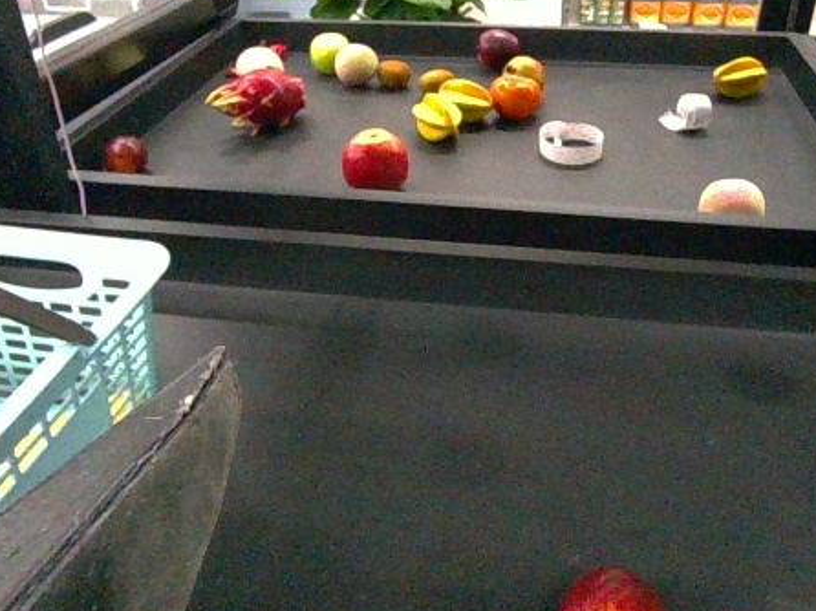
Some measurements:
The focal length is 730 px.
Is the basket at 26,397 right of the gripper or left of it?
left
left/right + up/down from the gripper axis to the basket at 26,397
27.1 centimetres to the left, 25.2 centimetres down
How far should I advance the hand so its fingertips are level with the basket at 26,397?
approx. 24.2 centimetres
